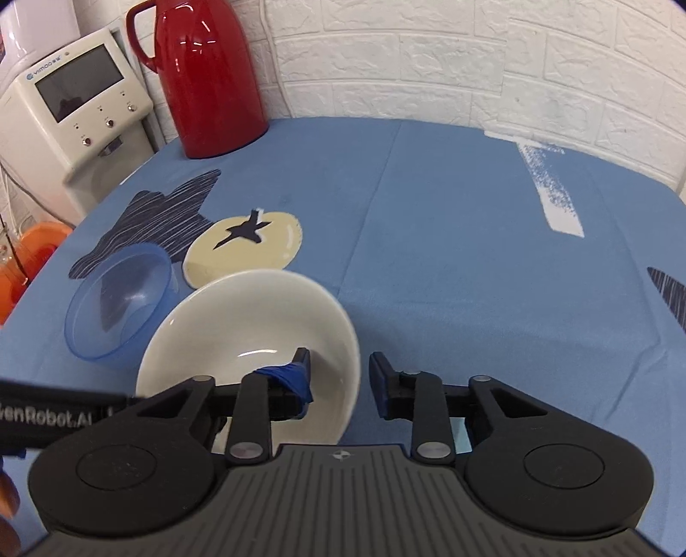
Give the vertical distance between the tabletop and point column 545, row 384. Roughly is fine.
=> 0 cm.
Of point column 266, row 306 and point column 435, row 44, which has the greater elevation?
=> Point column 435, row 44.
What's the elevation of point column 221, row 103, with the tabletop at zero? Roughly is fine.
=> 7 cm.
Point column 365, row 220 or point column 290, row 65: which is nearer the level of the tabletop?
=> Point column 365, row 220.
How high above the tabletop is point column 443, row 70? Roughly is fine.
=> 8 cm.
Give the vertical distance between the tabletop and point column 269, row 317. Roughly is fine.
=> 4 cm.
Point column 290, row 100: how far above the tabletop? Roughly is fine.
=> 3 cm.
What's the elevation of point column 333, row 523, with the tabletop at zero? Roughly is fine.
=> 12 cm.
